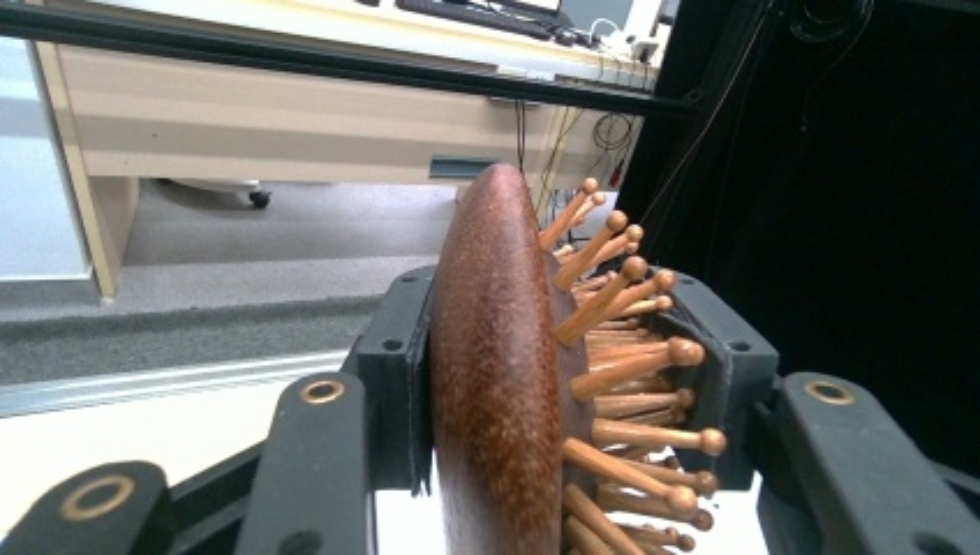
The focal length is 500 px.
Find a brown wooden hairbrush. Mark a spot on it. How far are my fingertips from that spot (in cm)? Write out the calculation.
Where the fingertips would meet: pixel (534, 310), depth ≈ 11.4 cm
Brown wooden hairbrush: pixel (518, 387), depth ≈ 7.0 cm
Ahead = object depth - fingertip depth = 7.0 - 11.4 = -4.4 cm
Right of the fingertips ≈ -0.6 cm
Down from the fingertips ≈ 0.8 cm
Straight-line distance = sqrt(ahead^2 + right^2 + down^2) = sqrt((-4.4)^2 + (-0.6)^2 + 0.8^2) = 4.5 cm
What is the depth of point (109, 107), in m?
1.038
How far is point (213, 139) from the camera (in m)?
1.154
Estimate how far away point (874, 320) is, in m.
1.119
